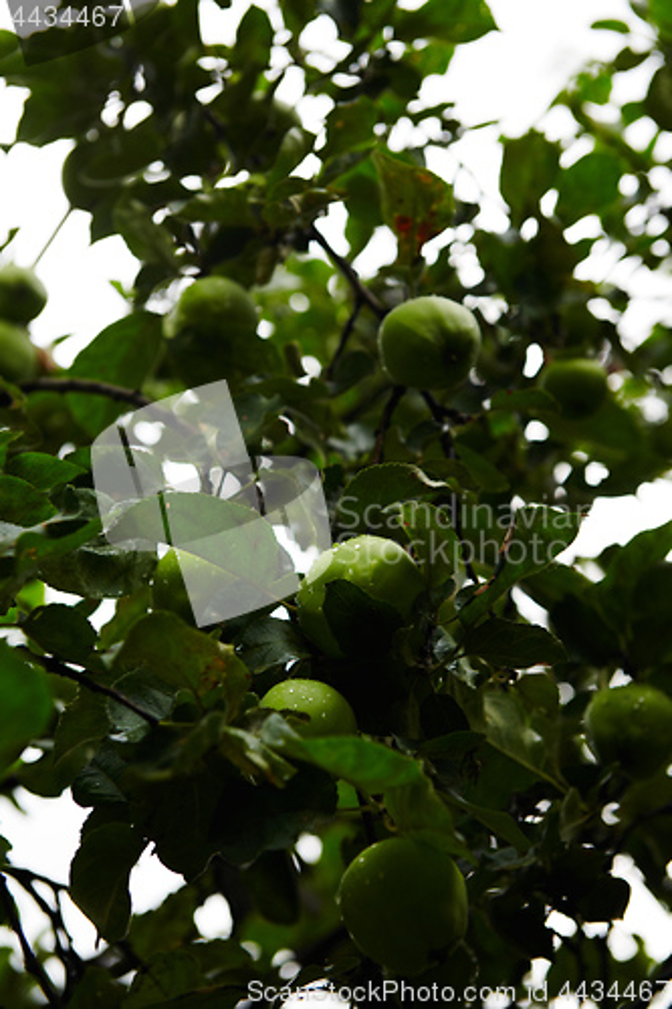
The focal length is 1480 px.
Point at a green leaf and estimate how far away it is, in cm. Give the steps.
Location: (376, 777)
Edges: (271, 717), (467, 850)
Size in pixels = sqrt((467 - 271)^2 + (850 - 717)^2) = 237 px
True size ≈ 10.6 cm
Distance = focal length * true size / size in pixels = 1480 * 10.6 / 237 = 66.2 cm
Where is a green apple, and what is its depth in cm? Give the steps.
Location: (404, 905)
Edges: (378, 842), (428, 965)
Size in pixels = sqrt((428 - 378)^2 + (965 - 842)^2) = 133 px
True size ≈ 6.8 cm
Distance = focal length * true size / size in pixels = 1480 * 6.8 / 133 = 75.7 cm
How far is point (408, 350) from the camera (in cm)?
100.1
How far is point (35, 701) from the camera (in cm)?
62.1
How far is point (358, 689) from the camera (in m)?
0.794
